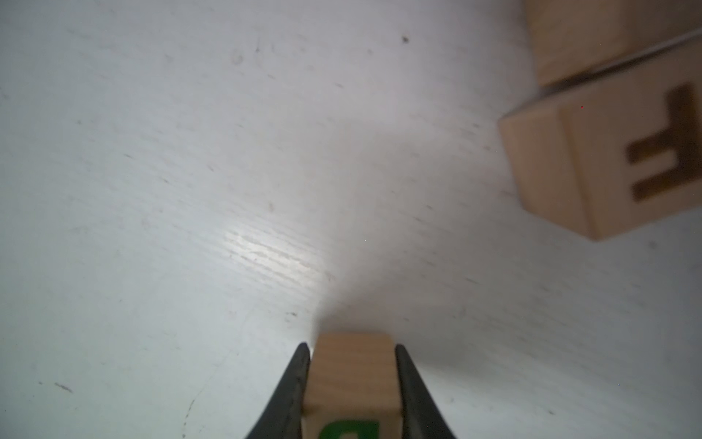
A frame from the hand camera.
Point <363, 357> is how far from the camera?
=> 3.4 in
What's the depth to point <470, 358>?
=> 3.9 in
So how far away from us is point <359, 391> in this picture?
=> 2.9 in
Does point <93, 297> lie farther from the camera than point <450, 130>?
=> yes
What depth does the camera see point <587, 252> at?
=> 3.4 in
What's the depth of point <535, 274> in this frame?
=> 3.5 in
Give the 3D distance separating point <93, 297> and point <359, 391>.
=> 5.0 in
